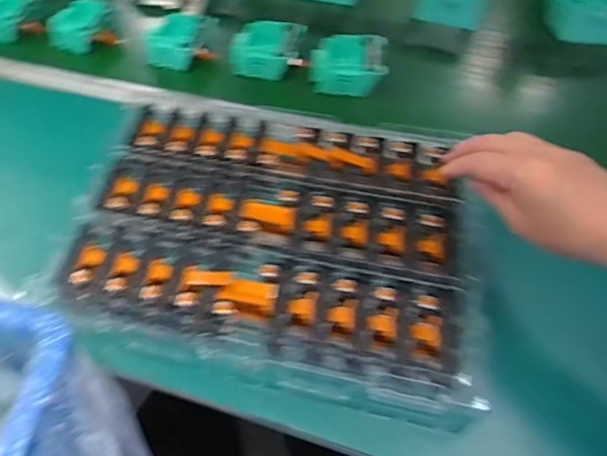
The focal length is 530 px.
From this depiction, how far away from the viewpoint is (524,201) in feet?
1.33

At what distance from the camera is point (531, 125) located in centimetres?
102.5

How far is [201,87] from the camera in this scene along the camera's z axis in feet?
2.34

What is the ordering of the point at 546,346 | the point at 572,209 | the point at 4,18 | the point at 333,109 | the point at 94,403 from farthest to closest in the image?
the point at 333,109 → the point at 4,18 → the point at 546,346 → the point at 94,403 → the point at 572,209

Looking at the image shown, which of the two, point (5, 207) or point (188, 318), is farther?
point (5, 207)

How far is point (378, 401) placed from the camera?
0.44 metres

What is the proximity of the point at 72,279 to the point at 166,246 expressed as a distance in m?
0.09

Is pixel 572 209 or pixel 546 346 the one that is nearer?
pixel 572 209

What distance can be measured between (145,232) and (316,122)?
221mm

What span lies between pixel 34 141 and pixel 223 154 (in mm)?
361

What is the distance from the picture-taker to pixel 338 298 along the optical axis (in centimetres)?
46.2

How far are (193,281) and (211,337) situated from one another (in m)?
0.05

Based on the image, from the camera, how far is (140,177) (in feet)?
1.73

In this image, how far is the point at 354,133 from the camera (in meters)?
0.57

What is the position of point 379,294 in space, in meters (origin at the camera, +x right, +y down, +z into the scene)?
(0.060, 0.054, 0.465)

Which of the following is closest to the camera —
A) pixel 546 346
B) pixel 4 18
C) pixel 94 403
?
pixel 94 403

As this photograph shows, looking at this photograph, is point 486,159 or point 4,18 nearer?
point 486,159

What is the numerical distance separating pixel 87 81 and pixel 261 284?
1.304ft

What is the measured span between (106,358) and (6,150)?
420 millimetres

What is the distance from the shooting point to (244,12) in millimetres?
824

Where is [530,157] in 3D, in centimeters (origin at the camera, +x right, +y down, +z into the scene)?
(15.5, -5.0, 39.6)

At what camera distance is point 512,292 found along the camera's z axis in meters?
0.52

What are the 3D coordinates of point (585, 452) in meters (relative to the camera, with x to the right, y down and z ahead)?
(0.222, 0.178, 0.484)
